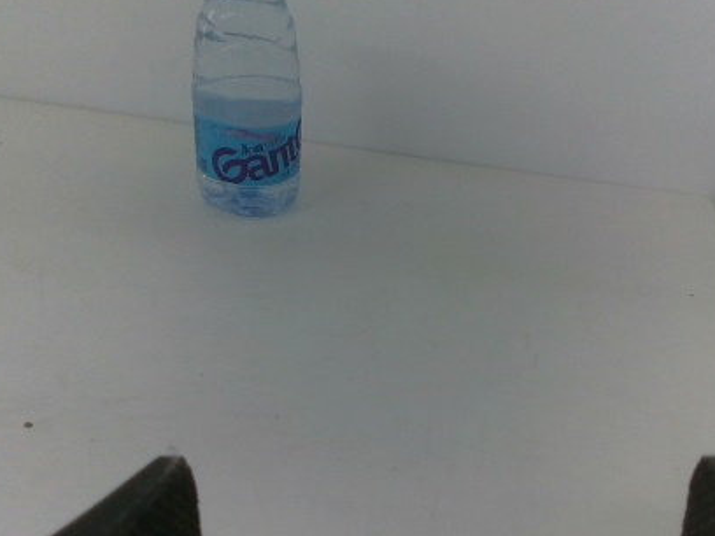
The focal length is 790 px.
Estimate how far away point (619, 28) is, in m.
0.577
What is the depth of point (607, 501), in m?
0.339
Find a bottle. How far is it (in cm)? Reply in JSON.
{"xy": [246, 44], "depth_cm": 45.8}
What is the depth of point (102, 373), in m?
0.372
